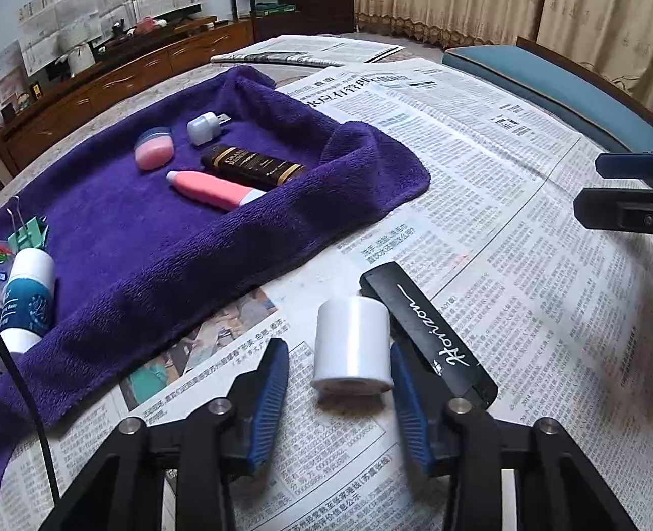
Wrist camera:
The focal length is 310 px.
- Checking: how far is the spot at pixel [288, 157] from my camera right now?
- 20.8cm
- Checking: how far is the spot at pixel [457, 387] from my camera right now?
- 10.6cm
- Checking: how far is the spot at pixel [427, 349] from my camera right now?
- 11.6cm
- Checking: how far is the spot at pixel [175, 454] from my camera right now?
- 6.4cm
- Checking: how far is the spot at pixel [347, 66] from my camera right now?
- 32.6cm
